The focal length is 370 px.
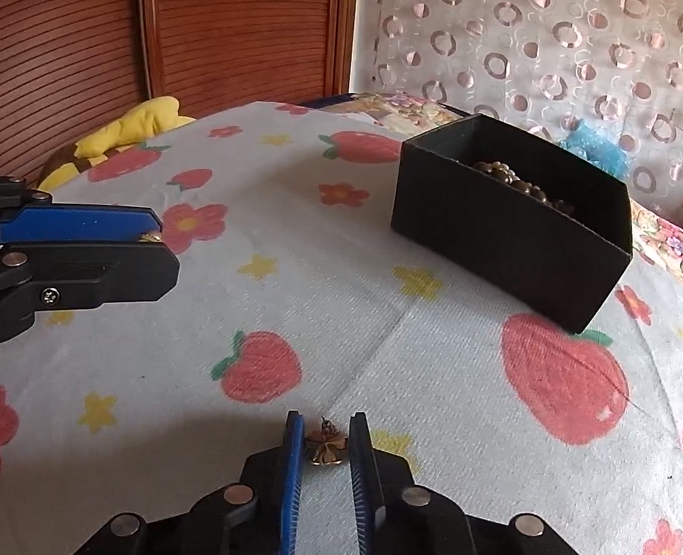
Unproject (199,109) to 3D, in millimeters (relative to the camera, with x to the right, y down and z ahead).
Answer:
(-369, -464, 872)

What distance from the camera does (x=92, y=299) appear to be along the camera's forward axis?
8.0cm

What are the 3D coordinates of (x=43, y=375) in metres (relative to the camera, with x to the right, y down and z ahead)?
(-0.140, 0.040, 0.127)

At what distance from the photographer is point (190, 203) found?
0.234 meters

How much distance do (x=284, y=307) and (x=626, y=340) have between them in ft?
0.643

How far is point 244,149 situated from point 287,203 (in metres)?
0.107

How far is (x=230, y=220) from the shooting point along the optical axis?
219 mm

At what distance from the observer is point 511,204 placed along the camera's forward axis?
161 mm

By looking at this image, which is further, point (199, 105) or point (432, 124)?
point (432, 124)

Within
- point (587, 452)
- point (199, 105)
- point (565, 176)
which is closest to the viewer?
point (587, 452)

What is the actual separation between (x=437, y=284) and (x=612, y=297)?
0.130 metres

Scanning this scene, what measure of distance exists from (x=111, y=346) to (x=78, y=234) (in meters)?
0.065

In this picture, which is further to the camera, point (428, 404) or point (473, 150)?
point (473, 150)

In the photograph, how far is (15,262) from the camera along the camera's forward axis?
2.40 inches

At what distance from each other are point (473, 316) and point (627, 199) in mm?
143

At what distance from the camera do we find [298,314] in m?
0.165

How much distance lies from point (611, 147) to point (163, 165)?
203.2cm

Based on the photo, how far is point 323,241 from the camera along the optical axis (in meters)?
0.207

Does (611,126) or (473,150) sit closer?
(473,150)

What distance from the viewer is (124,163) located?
11.57 inches

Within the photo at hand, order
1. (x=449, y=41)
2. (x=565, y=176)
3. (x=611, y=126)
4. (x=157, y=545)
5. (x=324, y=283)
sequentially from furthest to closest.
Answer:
1. (x=449, y=41)
2. (x=611, y=126)
3. (x=565, y=176)
4. (x=324, y=283)
5. (x=157, y=545)

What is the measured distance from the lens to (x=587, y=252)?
145 millimetres

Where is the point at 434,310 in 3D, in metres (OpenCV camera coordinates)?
(0.044, 0.015, 0.173)
